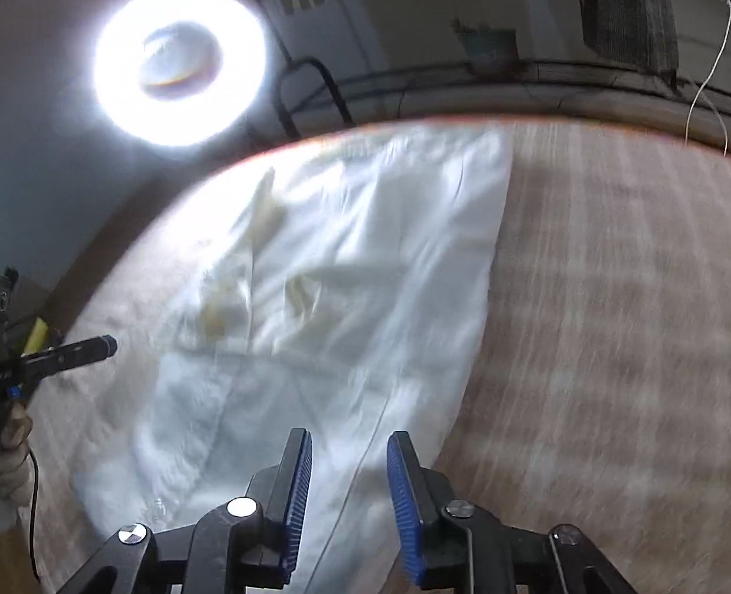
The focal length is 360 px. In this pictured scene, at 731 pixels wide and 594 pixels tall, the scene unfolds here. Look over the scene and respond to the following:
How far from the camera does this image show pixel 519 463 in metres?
0.145

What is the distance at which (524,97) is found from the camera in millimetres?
1116

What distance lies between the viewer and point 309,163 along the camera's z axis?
42.8 cm

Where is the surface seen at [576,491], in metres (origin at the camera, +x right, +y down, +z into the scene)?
(0.094, 0.081, 0.125)

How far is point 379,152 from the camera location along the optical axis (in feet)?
1.202

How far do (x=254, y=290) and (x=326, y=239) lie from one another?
66 mm

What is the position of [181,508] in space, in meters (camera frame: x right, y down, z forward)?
(-0.102, 0.115, 0.161)

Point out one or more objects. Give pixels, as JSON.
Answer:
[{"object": "ring light", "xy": [179, 64]}]

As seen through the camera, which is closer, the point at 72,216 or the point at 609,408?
the point at 609,408

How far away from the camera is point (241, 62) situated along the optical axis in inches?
19.44

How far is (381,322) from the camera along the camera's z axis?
20.1 cm

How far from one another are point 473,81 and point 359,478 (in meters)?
1.005

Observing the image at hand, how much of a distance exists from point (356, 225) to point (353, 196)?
0.052m

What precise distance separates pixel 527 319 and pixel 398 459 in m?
0.131

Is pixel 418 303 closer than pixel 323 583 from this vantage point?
No

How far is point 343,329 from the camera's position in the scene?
0.679 ft

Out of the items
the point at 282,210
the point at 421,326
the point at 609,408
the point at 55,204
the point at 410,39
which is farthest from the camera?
the point at 55,204

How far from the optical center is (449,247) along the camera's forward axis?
8.62 inches
